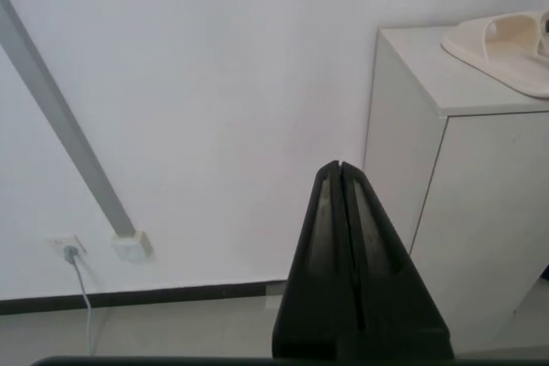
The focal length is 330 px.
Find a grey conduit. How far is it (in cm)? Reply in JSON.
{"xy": [59, 121], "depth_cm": 48.6}
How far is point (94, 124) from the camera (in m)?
0.51
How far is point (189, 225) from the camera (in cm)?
65.3
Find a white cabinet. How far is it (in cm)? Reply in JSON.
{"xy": [497, 193], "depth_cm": 34.6}
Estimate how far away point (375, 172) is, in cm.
51.7
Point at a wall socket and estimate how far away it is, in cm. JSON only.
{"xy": [67, 249], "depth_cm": 66.1}
